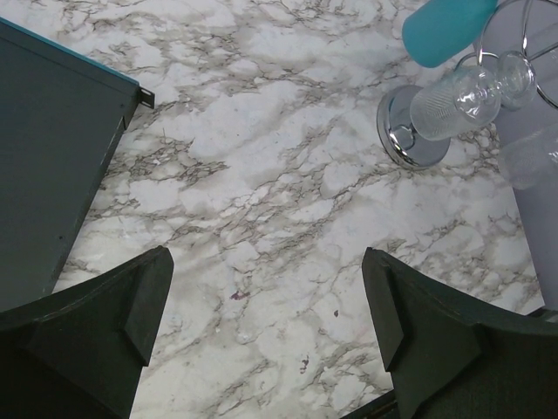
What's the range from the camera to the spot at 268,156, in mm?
482mm
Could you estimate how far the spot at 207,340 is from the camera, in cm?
42.3cm
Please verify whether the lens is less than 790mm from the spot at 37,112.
yes
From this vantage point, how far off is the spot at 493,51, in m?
0.689m
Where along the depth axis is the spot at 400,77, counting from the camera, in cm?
59.5cm
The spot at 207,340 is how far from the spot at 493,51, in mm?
762mm
